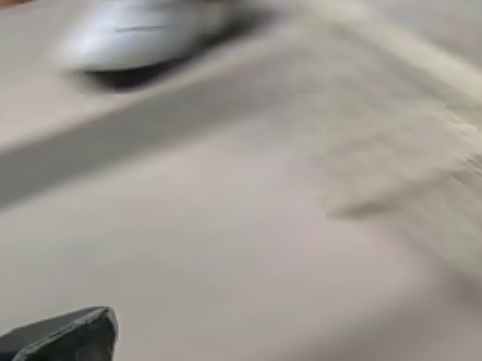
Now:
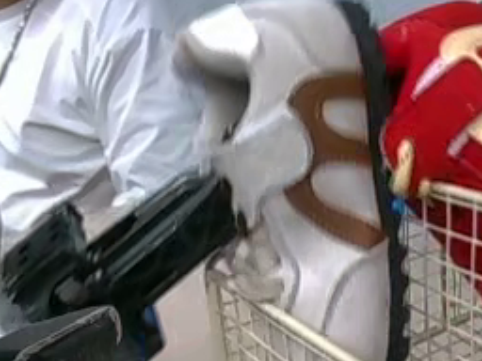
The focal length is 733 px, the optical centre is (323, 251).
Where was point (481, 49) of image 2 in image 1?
out of view
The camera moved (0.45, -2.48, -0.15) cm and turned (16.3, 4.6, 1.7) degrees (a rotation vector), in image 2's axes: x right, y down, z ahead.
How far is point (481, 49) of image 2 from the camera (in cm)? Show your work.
Same point in image 1: out of view, so can't triangulate
Depth by eye ≈ 25.6 cm
